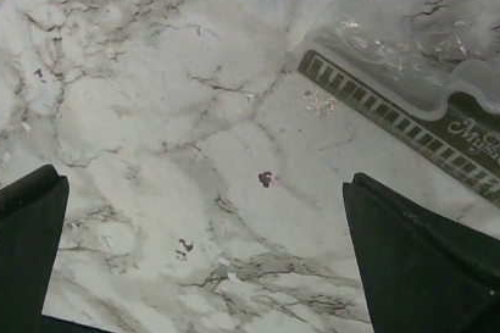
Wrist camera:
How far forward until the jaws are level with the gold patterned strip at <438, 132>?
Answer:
Approximately 3.2 cm
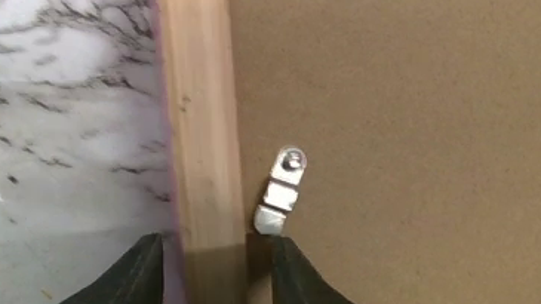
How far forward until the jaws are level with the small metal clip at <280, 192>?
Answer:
Approximately 1.5 cm
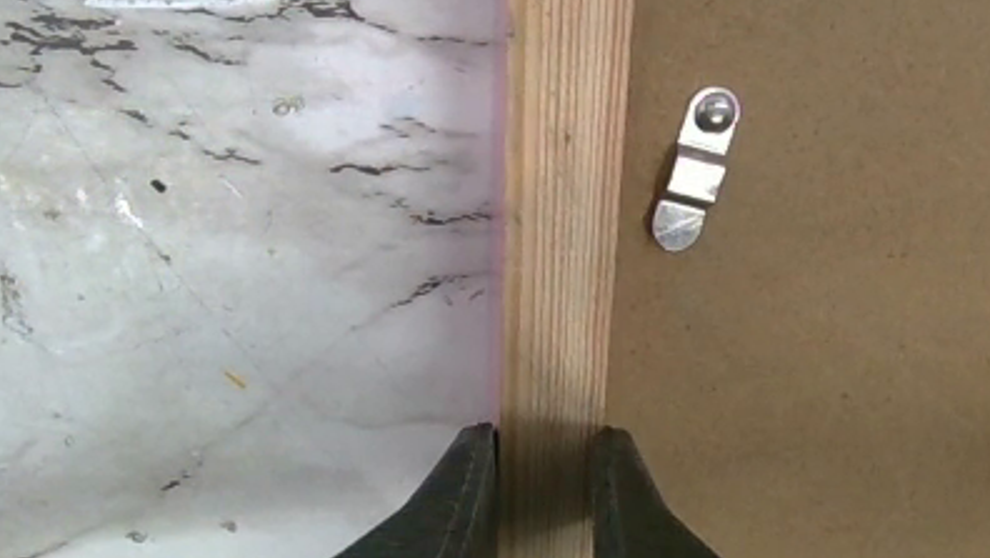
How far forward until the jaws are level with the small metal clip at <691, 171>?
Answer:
Approximately 2.4 cm
